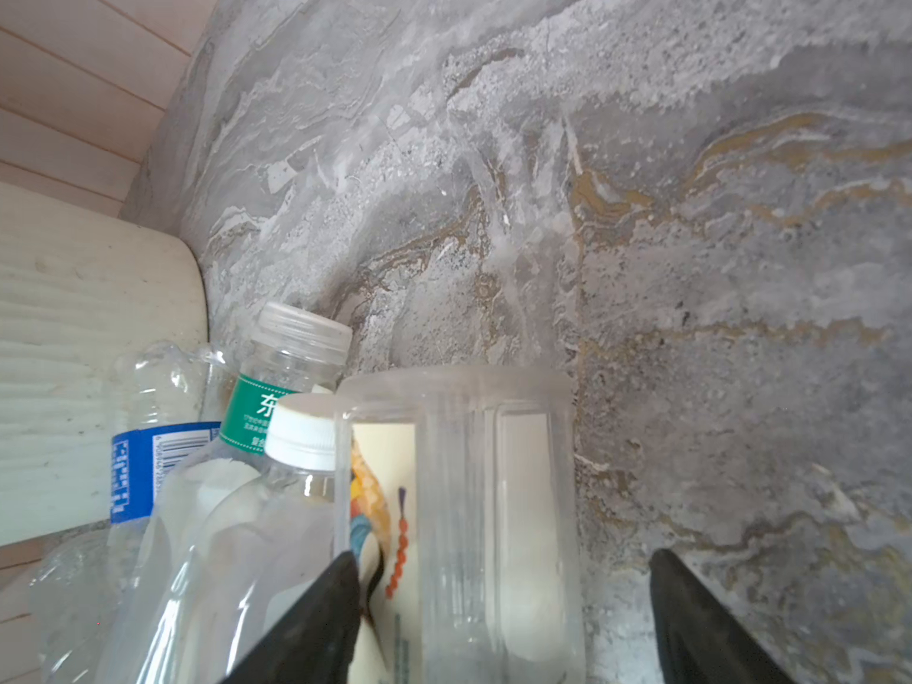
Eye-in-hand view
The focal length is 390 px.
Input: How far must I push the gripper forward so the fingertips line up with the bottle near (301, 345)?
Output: ~3.7in.
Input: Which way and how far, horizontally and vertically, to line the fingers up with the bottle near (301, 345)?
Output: Left 3.4in; up 0.4in.
